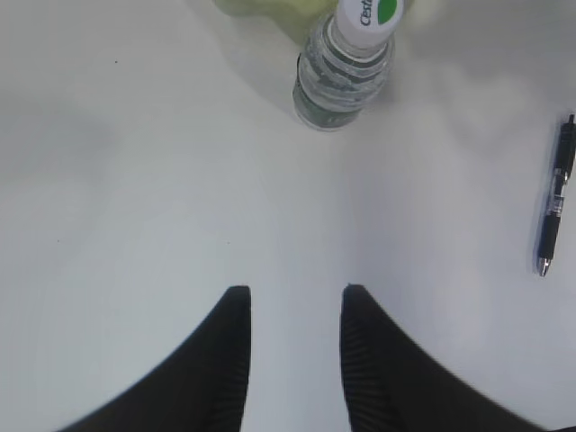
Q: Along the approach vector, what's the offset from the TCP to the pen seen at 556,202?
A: Around 27.5 centimeters to go.
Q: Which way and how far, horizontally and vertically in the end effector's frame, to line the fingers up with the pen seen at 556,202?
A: Shift 23.6 centimeters right and 6.9 centimeters down.
